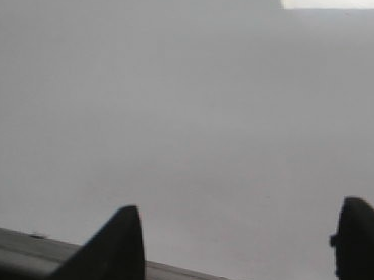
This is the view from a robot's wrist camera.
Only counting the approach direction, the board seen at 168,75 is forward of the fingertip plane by 18 cm.
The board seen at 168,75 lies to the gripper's left.
